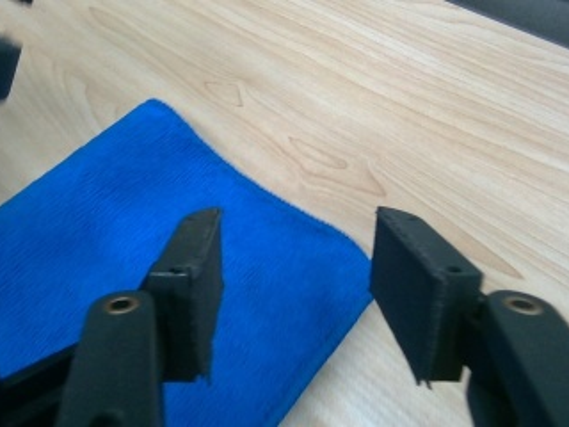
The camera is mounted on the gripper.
- Let me know whether the spot at pixel (x=560, y=128) is farther from the camera than 60 centimetres. Reply YES or NO.
- NO
- What depth does the camera see the spot at pixel (x=184, y=56) at?
- Approx. 25.4 centimetres
- What's the z-distance of the spot at pixel (x=63, y=82) from the camera?
- Approx. 23.5 centimetres
- Where along the depth axis is the spot at pixel (x=356, y=107), counting from the camera?
- Approx. 23.5 centimetres
- How far does the spot at pixel (x=370, y=139) lie from the point of view of this shot?
- Approx. 22.2 centimetres
- Estimate, in the real 3D scene, the distance from the spot at pixel (x=184, y=56) to the spot at pixel (x=320, y=157).
- Approx. 12.1 centimetres
- how far away is the spot at pixel (x=475, y=185) from the camera in this shot
- Approx. 20.8 centimetres
- If you measured straight from the spot at pixel (x=356, y=107) to the spot at pixel (x=370, y=139) with a ruler, what would you get?
- Approx. 2.6 centimetres
